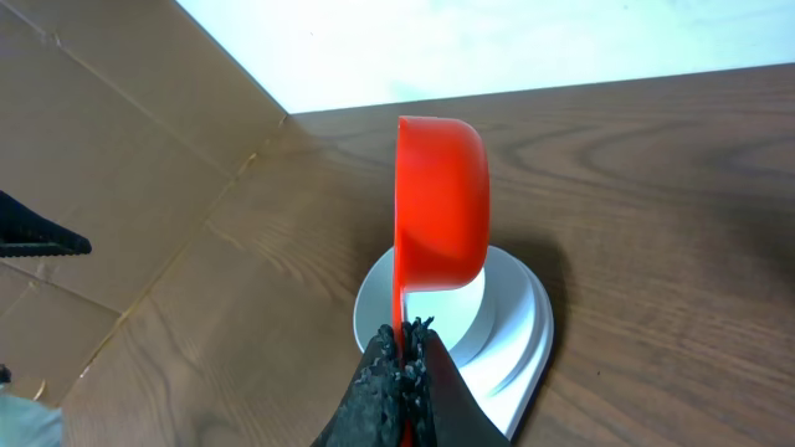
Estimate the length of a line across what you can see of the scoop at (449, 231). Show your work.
Actual size ≈ 2.4 cm
Edges: (395, 230), (487, 232)
Size in pixels = √((487 − 395)² + (232 − 230)²) = 92 px
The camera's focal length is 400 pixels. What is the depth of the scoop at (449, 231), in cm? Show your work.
Distance = focal length × actual size ÷ size in pixels = 400 × 2.4 ÷ 92 = 10.4 cm
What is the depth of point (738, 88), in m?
0.35
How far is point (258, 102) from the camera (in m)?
1.00
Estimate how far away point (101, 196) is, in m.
0.83
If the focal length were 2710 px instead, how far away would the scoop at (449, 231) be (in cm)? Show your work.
Distance = focal length × actual size ÷ size in pixels = 2710 × 2.4 ÷ 92 = 70.7 cm
